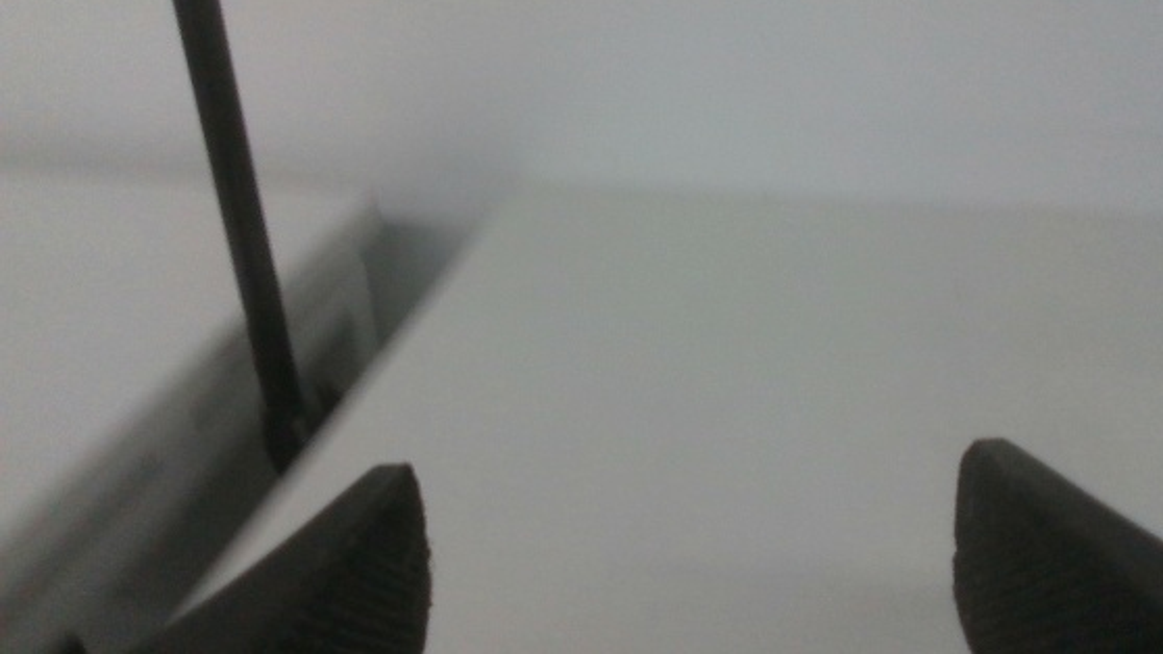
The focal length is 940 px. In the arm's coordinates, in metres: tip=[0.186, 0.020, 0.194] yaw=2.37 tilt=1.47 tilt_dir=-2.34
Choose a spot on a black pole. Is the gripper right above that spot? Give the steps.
Black pole: at (257, 265)
Where the gripper would land: below the image
Gap right in the image ≈ -0.207 m
Gap up in the image ≈ 0.335 m
Image right, in the arm's axes = (cos(yaw), sin(yaw)) = (cos(2.37), sin(2.37)) = (-0.717, 0.697)
Image up, in the arm's axes = (-sin(yaw), cos(yaw)) = (-0.697, -0.717)
Move = gap right × image right + gap up × image up = -0.207 × (-0.717, 0.697) + 0.335 × (-0.697, -0.717) = (-0.085, -0.384) m
Target = tip + move = (0.186, 0.020) + (-0.085, -0.384) = (0.101, -0.364) m
Length of the move = √((-0.085)² + (-0.384)²) = 0.393 m
Lined up (within 0.02 m)? 0.393 ≥ 0.02, so no
